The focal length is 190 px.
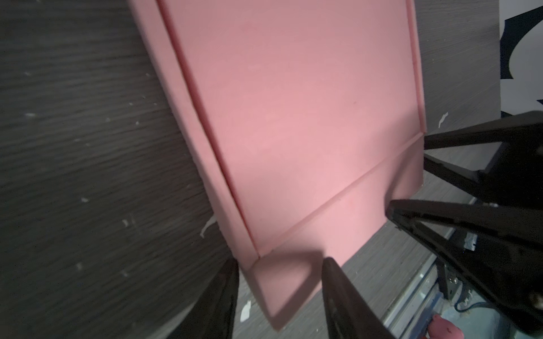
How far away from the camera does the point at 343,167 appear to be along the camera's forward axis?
0.319 ft

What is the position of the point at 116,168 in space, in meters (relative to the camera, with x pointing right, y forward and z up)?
(-0.071, 0.083, -0.003)

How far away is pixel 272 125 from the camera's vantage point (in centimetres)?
7.5

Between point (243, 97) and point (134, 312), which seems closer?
point (243, 97)

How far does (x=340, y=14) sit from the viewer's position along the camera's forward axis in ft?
0.295

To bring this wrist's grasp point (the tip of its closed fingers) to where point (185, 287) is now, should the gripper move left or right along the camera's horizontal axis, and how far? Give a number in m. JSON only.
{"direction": "left", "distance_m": 0.048}

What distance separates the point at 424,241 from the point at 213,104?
0.139 m

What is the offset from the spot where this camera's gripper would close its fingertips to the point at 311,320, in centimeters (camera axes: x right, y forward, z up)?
(2.7, 5.5, -6.5)

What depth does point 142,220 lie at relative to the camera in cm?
8.8

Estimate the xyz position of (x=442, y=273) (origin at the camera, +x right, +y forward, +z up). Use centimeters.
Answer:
(22.5, 26.1, -14.3)

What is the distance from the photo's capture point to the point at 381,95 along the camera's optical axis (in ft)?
0.360

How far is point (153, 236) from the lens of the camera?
0.091 m

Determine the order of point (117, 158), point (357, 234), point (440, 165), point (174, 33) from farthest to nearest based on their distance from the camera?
point (440, 165) > point (357, 234) > point (117, 158) > point (174, 33)

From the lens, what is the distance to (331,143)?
0.092 m

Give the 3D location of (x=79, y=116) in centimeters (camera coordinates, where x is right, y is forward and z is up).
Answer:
(-8.0, 7.6, 1.7)

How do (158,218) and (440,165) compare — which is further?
(440,165)

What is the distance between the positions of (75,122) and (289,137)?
0.086m

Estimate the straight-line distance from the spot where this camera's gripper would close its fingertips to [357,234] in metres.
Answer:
0.050

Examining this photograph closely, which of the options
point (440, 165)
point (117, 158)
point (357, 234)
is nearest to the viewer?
point (117, 158)

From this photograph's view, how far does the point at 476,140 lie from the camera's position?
0.440ft

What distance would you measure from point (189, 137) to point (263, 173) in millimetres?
29

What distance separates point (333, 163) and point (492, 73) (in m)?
0.479

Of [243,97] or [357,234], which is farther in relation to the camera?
[357,234]

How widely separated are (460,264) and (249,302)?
0.124 m

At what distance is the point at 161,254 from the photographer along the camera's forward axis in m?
0.093

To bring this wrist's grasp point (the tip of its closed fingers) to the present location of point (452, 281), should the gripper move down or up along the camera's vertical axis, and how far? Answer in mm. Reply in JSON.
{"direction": "down", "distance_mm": 108}

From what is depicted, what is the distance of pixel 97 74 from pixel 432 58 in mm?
310
